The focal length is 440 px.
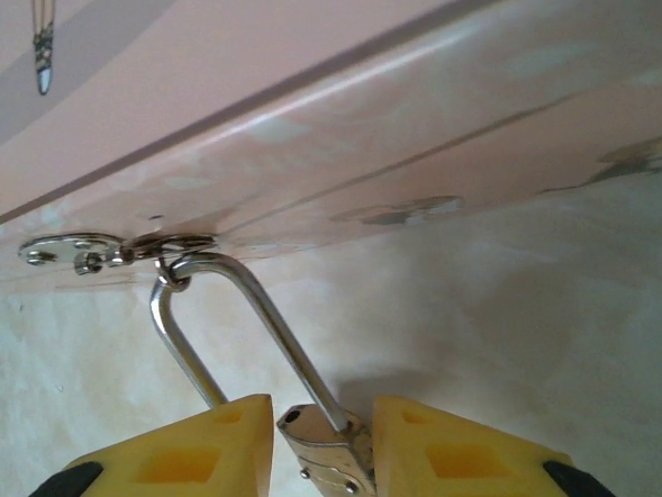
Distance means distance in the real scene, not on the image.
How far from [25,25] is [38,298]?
0.675 ft

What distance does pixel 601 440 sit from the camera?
3.84 inches

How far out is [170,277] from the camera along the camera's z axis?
8.9 centimetres

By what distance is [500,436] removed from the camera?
72 millimetres

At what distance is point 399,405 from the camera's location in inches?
3.31

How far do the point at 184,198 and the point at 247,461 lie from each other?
0.040 metres

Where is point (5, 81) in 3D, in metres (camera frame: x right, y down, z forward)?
(-0.054, -0.028, 0.071)

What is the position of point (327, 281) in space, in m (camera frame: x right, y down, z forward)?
(-0.001, 0.010, 0.137)

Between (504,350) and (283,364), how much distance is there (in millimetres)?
69

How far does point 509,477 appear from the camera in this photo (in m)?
0.062

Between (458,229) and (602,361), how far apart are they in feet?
0.145

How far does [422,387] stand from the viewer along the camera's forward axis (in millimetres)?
119

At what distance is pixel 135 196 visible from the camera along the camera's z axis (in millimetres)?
57

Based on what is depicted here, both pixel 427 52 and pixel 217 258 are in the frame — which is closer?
pixel 427 52

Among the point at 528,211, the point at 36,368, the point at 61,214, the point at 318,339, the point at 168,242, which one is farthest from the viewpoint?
the point at 36,368

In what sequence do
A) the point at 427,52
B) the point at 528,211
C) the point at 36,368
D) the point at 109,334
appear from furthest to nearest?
the point at 36,368 → the point at 109,334 → the point at 528,211 → the point at 427,52

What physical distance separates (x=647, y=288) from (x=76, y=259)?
0.380ft

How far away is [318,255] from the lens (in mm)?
139

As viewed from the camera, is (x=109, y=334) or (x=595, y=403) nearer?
(x=595, y=403)

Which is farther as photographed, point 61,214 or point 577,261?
point 577,261

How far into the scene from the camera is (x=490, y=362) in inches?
4.35

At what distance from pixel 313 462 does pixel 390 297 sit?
0.157 feet

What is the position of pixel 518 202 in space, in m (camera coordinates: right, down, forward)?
(0.045, -0.011, 0.107)
